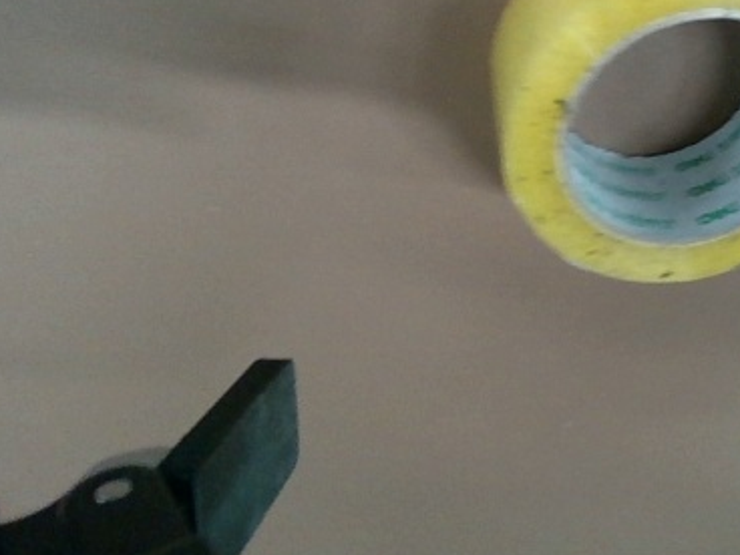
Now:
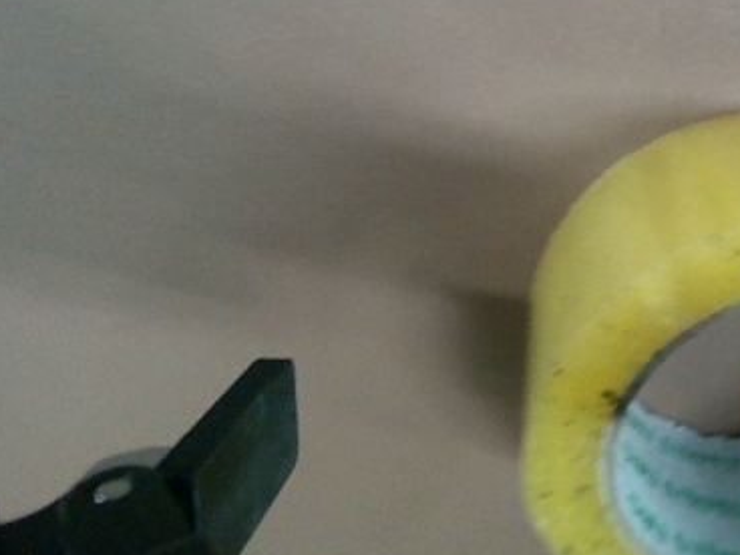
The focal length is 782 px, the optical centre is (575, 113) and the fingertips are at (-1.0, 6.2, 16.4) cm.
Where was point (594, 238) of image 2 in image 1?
out of view
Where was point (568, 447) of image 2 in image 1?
[534, 142]
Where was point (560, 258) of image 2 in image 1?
[513, 21]
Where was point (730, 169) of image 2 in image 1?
out of view
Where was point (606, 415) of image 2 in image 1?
[558, 116]
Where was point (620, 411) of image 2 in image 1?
[567, 114]
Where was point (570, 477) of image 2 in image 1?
[537, 164]
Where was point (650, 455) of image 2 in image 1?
[588, 166]
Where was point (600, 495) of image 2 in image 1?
[558, 176]
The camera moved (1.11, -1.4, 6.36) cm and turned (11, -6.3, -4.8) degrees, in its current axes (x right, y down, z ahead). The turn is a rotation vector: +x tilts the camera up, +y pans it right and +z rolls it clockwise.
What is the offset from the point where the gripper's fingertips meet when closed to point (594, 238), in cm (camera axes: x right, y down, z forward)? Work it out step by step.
Same point in image 1: out of view, so can't triangulate
Estimated depth ≈ 15.9 cm
Right of the camera = (x − centre x) × depth ÷ focal length = (594 − 575) × 15.9 ÷ 782 = 0.4 cm
Down from the camera = (y − centre y) × depth ÷ focal length = (238 − 113) × 15.9 ÷ 782 = 2.5 cm
Offset = (right, down, depth) − fingertips = (0.4, 2.5, 15.9) − (-1.0, 6.2, 16.4) = (1.4, -3.7, -0.5) cm
Is that point where the fingertips would close? no
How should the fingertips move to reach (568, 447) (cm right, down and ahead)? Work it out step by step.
Same point in image 1: (534, 142)
Lens distortion: small
Without the rotation = (534, 142) rotated by (-11, 6.3, 4.8) degrees = (612, 295)
Disparity in y = 295 − 447 = -152 px
Pixels from centre = 295 − 113 = 182 px
Depth = (focal length × move down − pixels from centre × move ahead) ÷ disparity = (782 × (-1.4) − 182 × 6.36) ÷ (-152) = (-1094.8 − 1157.52) ÷ (-152) = -2252.32 ÷ (-152) = 14.8 cm
Right of the camera = (x − centre x) × depth ÷ focal length = (568 − 575) × 14.8 ÷ 782 = -0.1 cm
Down from the camera = (y − centre y) × depth ÷ focal length = (447 − 113) × 14.8 ÷ 782 = 6.3 cm
Offset = (right, down, depth) − fingertips = (-0.1, 6.3, 14.8) − (-1.0, 6.2, 16.4) = (0.9, 0.1, -1.6) cm
Is that point where the fingertips would close? yes
